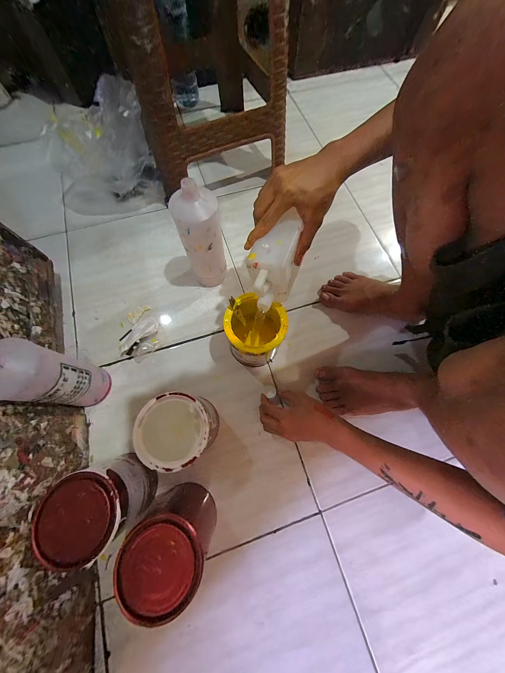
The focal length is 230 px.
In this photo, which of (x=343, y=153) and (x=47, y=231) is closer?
(x=343, y=153)

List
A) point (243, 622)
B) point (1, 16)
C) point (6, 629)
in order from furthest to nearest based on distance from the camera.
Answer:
point (1, 16) > point (243, 622) > point (6, 629)

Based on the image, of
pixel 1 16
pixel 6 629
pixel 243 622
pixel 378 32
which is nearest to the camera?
pixel 6 629

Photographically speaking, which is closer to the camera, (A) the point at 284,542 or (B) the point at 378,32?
(A) the point at 284,542

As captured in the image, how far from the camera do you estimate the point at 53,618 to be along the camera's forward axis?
29.3 cm

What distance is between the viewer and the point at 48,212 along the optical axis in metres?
0.675

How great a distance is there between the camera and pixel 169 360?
0.506 m

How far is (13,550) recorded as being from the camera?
26.7 centimetres

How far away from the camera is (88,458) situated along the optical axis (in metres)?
0.432

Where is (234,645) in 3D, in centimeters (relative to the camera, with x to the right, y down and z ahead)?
(-2.9, 49.6, 36.3)

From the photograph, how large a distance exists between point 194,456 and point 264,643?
0.340 m

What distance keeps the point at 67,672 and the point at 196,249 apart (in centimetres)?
64.2

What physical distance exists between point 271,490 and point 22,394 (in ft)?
1.403

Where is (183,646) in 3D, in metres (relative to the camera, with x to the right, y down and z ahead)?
(-0.109, 0.492, 0.358)

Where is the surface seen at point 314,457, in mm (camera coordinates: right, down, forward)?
(122, 239, 445)

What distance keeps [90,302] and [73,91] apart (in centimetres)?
79.4

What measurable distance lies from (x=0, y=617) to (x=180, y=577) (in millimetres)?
183

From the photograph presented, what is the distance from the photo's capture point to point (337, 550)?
405 millimetres

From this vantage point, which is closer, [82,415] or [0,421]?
[0,421]

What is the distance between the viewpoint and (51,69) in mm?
671

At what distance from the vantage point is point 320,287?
56.6 centimetres

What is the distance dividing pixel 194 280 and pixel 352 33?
0.940 metres

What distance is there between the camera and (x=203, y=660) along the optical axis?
35.7 centimetres
